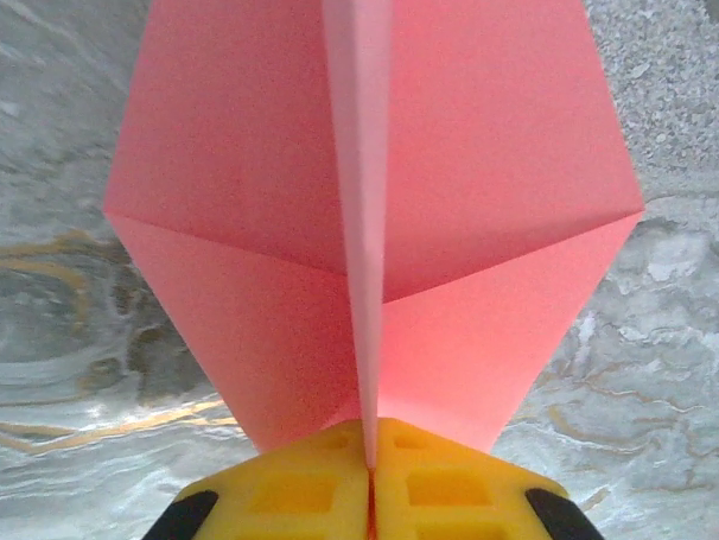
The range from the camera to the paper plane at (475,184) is 7.8 centimetres.
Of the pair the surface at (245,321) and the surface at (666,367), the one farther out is the surface at (666,367).
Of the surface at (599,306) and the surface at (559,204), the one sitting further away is the surface at (599,306).
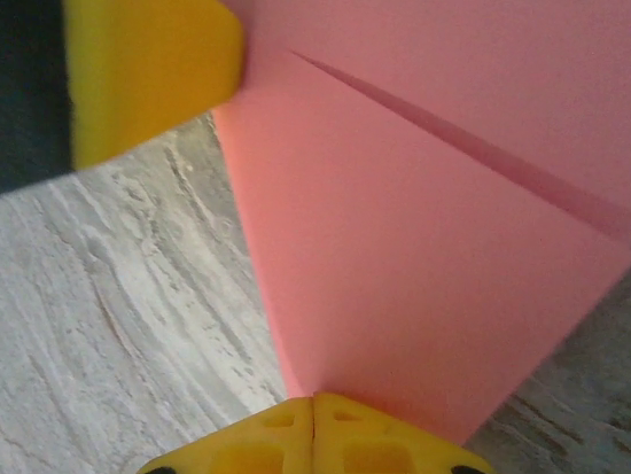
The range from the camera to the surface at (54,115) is 6.1 centimetres.
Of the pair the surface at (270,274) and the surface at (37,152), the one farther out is the surface at (270,274).
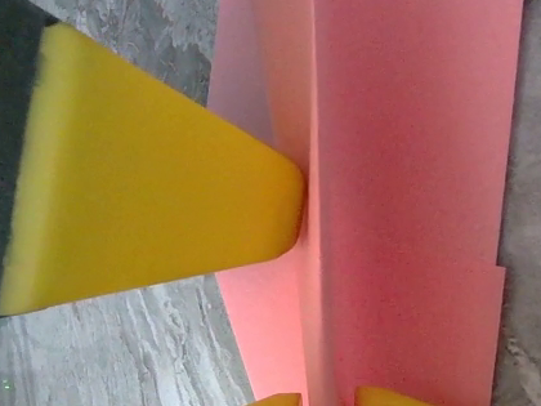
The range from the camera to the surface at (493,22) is 8.2 centimetres.
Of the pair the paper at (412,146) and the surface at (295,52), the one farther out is the surface at (295,52).
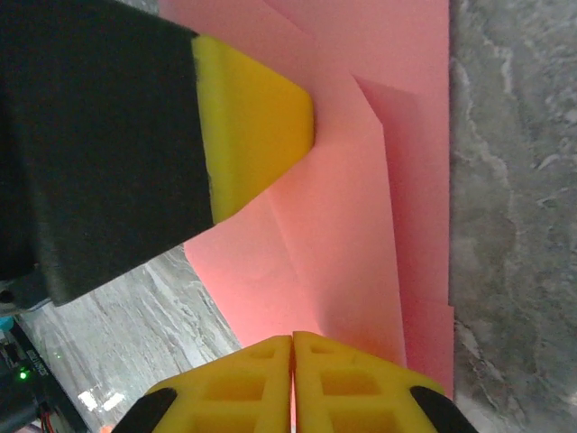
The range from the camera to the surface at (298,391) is 6.3 centimetres.
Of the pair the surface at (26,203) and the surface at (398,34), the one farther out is the surface at (398,34).
